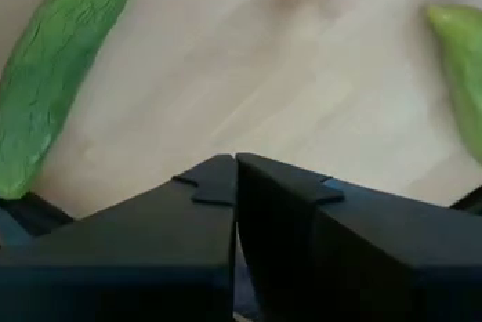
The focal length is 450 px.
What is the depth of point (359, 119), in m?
0.294
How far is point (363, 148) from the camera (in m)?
0.306
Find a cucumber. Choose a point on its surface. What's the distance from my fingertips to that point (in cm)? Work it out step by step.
Where the fingertips would meet: at (229, 178), depth ~ 11.0 cm
Cucumber: at (80, 7), depth ~ 20.4 cm
Ahead = object depth - fingertip depth = 20.4 - 11.0 = 9.4 cm
Right of the fingertips ~ -5.9 cm
Down from the fingertips ~ -6.1 cm
Straight-line distance = sqrt(ahead**2 + right**2 + down**2) = sqrt(9.4**2 + (-5.9)**2 + (-6.1)**2) = 12.7 cm
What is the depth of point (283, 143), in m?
0.295
